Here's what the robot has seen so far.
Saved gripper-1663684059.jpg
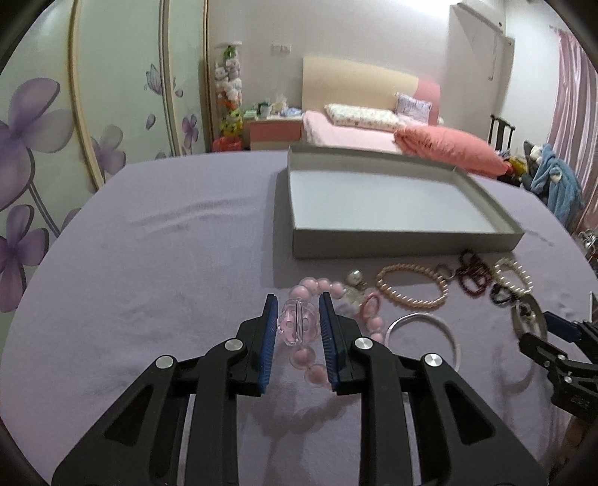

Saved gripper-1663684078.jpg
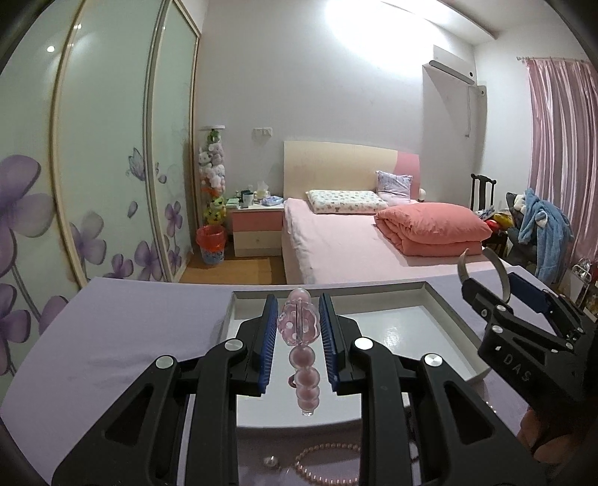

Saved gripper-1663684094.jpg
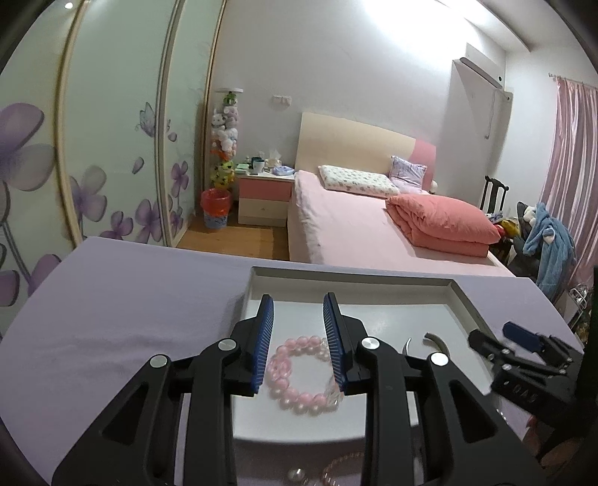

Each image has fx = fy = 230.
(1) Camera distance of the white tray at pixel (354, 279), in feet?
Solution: 1.0
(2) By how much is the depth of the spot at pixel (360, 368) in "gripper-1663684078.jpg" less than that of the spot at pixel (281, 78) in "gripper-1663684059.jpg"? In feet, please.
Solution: 5.5
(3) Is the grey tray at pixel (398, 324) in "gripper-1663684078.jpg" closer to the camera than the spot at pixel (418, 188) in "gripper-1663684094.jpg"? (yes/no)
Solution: Yes.
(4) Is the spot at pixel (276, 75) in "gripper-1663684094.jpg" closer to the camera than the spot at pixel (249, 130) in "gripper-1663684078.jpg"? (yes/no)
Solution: Yes.
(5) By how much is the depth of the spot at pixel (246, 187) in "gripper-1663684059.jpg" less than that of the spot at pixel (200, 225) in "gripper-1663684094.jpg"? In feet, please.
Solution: 5.2
